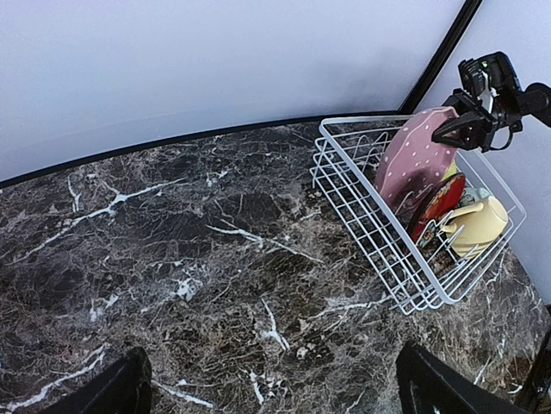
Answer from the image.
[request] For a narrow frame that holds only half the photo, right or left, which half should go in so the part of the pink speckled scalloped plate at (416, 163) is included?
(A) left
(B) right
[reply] (B) right
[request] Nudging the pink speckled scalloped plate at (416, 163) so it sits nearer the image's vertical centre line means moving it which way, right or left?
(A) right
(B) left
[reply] (B) left
